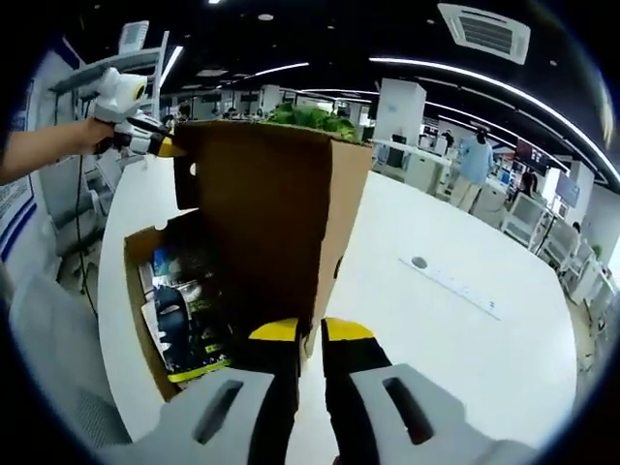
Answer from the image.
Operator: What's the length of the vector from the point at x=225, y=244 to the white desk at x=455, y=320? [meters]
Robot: 0.402 m
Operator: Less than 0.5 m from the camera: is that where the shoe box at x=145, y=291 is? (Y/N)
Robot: Y
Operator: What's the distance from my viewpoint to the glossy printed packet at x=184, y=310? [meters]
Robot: 0.183 m
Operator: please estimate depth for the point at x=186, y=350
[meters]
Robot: 0.142 m
